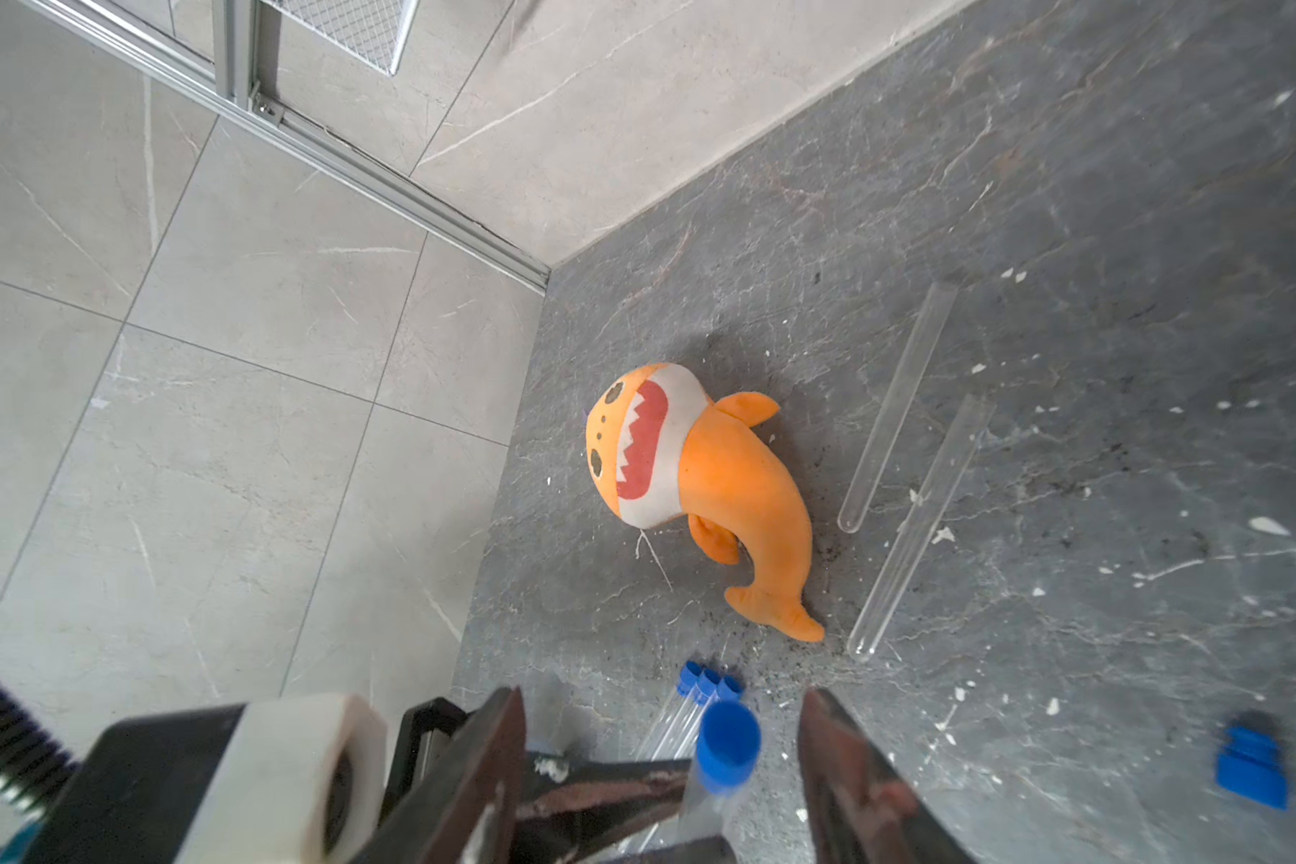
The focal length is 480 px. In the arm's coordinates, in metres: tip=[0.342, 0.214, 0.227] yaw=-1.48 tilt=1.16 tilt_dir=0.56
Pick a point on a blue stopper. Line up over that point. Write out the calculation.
Blue stopper: at (731, 739)
Going straight down, the gripper lands at: (998, 711)
Offset right in the picture ≈ -0.013 m
Offset up in the picture ≈ -0.006 m
Picture right, in the arm's axes = (cos(yaw), sin(yaw)) = (cos(-1.48), sin(-1.48)) = (0.091, -0.996)
Picture up, in the arm's axes = (-sin(yaw), cos(yaw)) = (0.996, 0.091)
Move = offset right × picture right + offset up × picture up = -0.013 × (0.091, -0.996) + (-0.006) × (0.996, 0.091) = (-0.007, 0.012) m
Target = tip + move = (0.342, 0.214) + (-0.007, 0.012) = (0.335, 0.226) m
Length of the move = √((-0.007)² + 0.012²) = 0.014 m
Lined up to begin with (within 0.02 m)? 0.014 < 0.02, so yes
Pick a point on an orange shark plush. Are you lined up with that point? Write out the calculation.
Orange shark plush: at (674, 451)
Going straight down, the gripper lands at: (998, 711)
Offset right in the picture ≈ -0.133 m
Offset up in the picture ≈ 0.145 m
Picture right, in the arm's axes = (cos(yaw), sin(yaw)) = (cos(-1.48), sin(-1.48)) = (0.091, -0.996)
Picture up, in the arm's axes = (-sin(yaw), cos(yaw)) = (0.996, 0.091)
Move = offset right × picture right + offset up × picture up = -0.133 × (0.091, -0.996) + 0.145 × (0.996, 0.091) = (0.132, 0.146) m
Target = tip + move = (0.342, 0.214) + (0.132, 0.146) = (0.474, 0.360) m
Length of the move = √(0.132² + 0.146²) = 0.197 m
Lined up (within 0.02 m)? 0.197 ≥ 0.02, so no
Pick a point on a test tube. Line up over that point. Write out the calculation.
Test tube: at (976, 409)
Going straight down, the gripper lands at: (998, 711)
Offset right in the picture ≈ 0.031 m, after correcting for the viewing angle (in raw pixels, the point is left of the landing spot)
Offset up in the picture ≈ 0.137 m
Picture right, in the arm's axes = (cos(yaw), sin(yaw)) = (cos(-1.48), sin(-1.48)) = (0.091, -0.996)
Picture up, in the arm's axes = (-sin(yaw), cos(yaw)) = (0.996, 0.091)
Move = offset right × picture right + offset up × picture up = 0.031 × (0.091, -0.996) + 0.137 × (0.996, 0.091) = (0.139, -0.018) m
Target = tip + move = (0.342, 0.214) + (0.139, -0.018) = (0.481, 0.196) m
Length of the move = √(0.139² + (-0.018)²) = 0.140 m
Lined up to begin with (within 0.02 m)? 0.140 ≥ 0.02, so no
